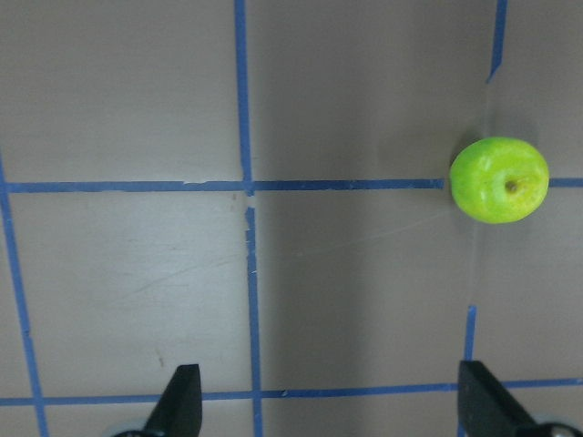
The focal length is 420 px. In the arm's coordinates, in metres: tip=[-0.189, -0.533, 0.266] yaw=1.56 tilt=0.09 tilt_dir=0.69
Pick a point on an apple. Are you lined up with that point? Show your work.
Apple: at (498, 175)
Where the gripper would land: (292, 227)
Offset right in the picture ~ 0.177 m
Offset up in the picture ~ 0.055 m
Picture right, in the arm's axes = (cos(yaw), sin(yaw)) = (cos(1.56), sin(1.56)) = (0.011, 1.000)
Picture up, in the arm's axes = (-sin(yaw), cos(yaw)) = (-1.000, 0.011)
Move = offset right * picture right + offset up * picture up = 0.177 * (0.011, 1.000) + 0.055 * (-1.000, 0.011) = (-0.053, 0.178) m
New position = tip + move = (-0.189, -0.533) + (-0.053, 0.178) = (-0.242, -0.355) m
Distance to move = sqrt((-0.053)**2 + 0.178**2) = 0.186 m
Lined up (within 0.02 m)? 0.186 >= 0.02, so no
